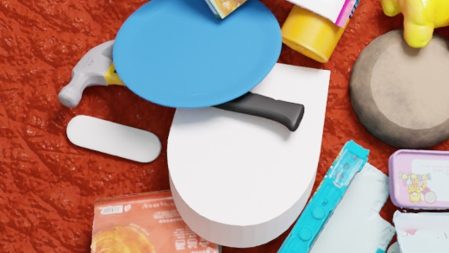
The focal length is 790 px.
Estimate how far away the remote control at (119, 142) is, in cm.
110.3
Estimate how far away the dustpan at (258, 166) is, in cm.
102.7
